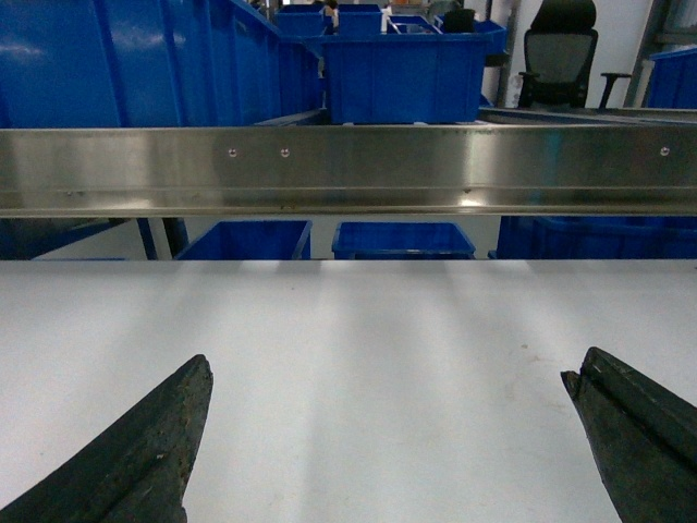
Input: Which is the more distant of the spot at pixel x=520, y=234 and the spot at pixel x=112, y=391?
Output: The spot at pixel x=520, y=234.
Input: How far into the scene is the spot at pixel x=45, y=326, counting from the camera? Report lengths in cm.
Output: ~46.5 cm.
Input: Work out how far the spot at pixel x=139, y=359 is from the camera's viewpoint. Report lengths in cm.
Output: ~42.0 cm.
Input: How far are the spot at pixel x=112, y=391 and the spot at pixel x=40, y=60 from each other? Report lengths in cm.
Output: ~34.6 cm.
